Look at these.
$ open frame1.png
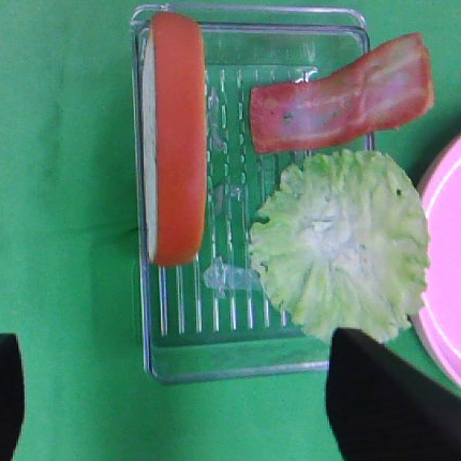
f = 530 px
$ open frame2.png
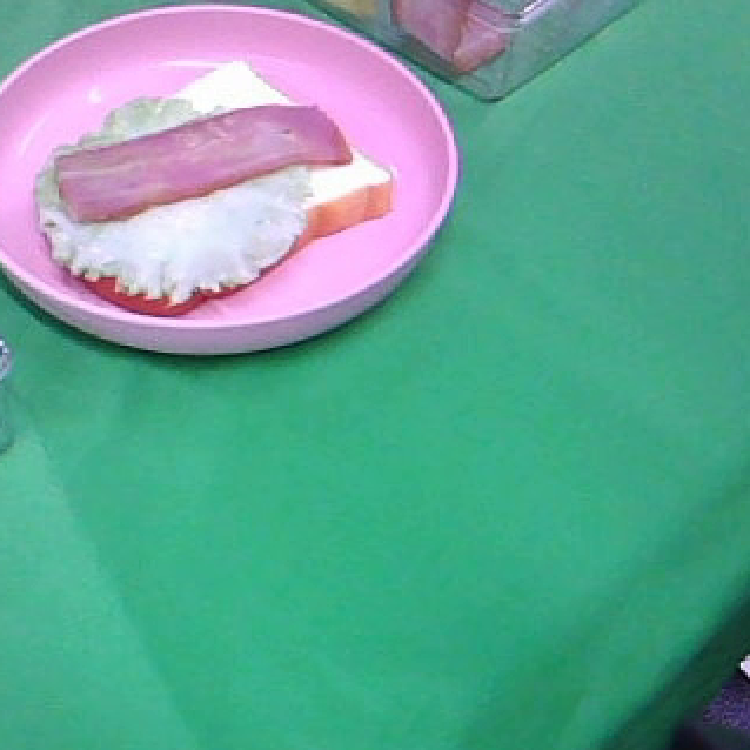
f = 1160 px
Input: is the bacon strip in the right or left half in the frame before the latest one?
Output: right
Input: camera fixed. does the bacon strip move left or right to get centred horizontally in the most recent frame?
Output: right
